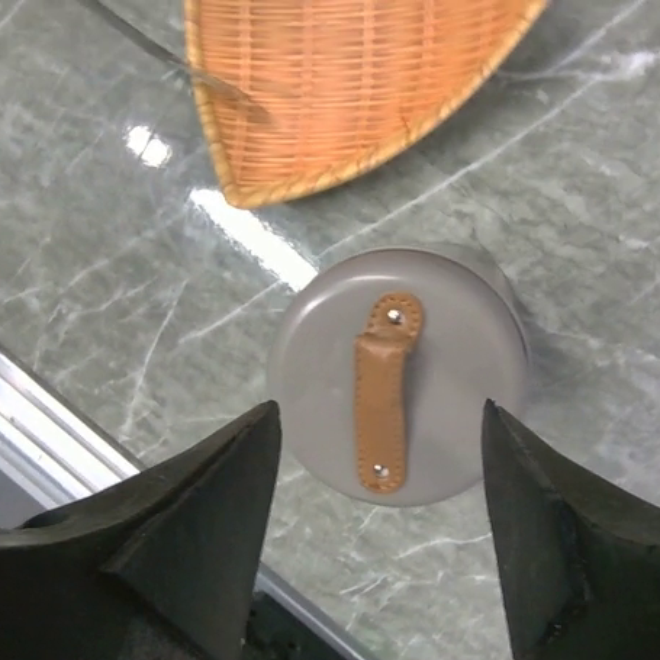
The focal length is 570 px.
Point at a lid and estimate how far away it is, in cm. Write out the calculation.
Pixel: (469, 359)
Edge pixels: (269, 377), (527, 377)
Span in pixels = 527 - 269 = 258 px
Actual span: about 10.1 cm
Distance from the camera = focal length * actual span / span in pixels = 570 * 10.1 / 258 = 22.3 cm
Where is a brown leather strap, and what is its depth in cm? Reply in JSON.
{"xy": [395, 319], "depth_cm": 21.1}
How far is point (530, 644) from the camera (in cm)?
9.1
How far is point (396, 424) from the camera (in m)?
0.216
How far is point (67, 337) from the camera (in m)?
0.440
